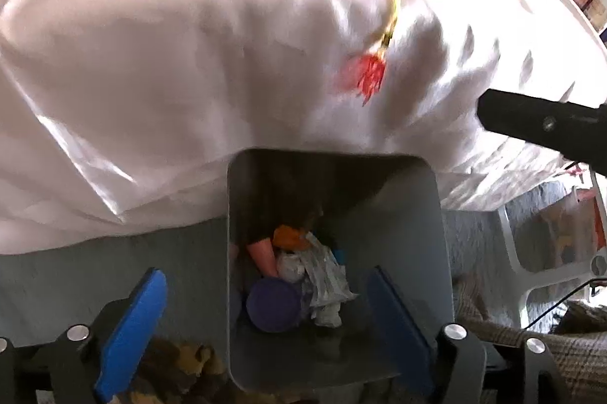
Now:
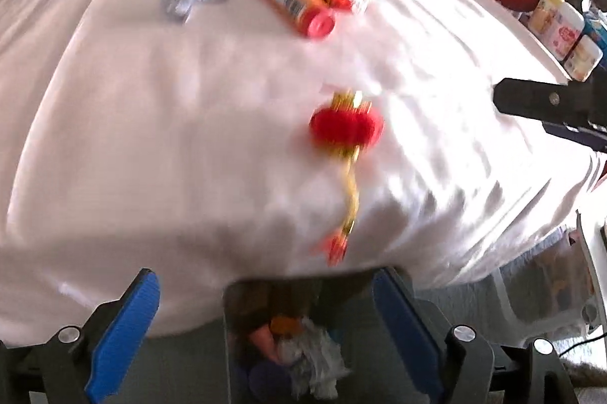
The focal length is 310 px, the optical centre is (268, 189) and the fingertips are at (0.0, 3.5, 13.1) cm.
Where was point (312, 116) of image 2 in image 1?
out of view
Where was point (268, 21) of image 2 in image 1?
out of view
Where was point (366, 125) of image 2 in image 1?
out of view
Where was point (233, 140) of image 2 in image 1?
out of view
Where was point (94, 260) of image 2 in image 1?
[91, 59]
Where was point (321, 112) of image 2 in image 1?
out of view
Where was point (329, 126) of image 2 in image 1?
out of view
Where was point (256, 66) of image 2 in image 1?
out of view
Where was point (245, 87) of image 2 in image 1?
out of view
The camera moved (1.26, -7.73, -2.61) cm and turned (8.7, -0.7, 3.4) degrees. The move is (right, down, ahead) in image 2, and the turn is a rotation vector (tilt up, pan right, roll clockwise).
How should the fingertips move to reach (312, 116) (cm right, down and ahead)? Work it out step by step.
Same point in image 1: out of view, so can't triangulate
Depth by eye ≈ 15.2 cm
Right of the camera = (x − centre x) × depth ÷ focal length = (312 − 268) × 15.2 ÷ 310 = 2.2 cm
Down from the camera = (y − centre y) × depth ÷ focal length = (116 − 189) × 15.2 ÷ 310 = -3.6 cm
From the fingertips = (right, down, depth) − fingertips = (2.2, -3.6, 15.2) − (0.0, 3.5, 13.1) = (2.2, -7.1, 2.1) cm
Would the fingertips close on that exact spot? no
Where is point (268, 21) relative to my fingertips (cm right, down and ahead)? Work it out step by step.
Same point in image 1: out of view, so can't triangulate
Depth by eye ≈ 23.0 cm
Right of the camera ≈ 0.0 cm
Down from the camera ≈ -13.9 cm
From the fingertips = (right, down, depth) − fingertips = (0.0, -13.9, 23.0) − (0.0, 3.5, 13.1) = (0.0, -17.4, 9.9) cm
Would the fingertips close on that exact spot? no
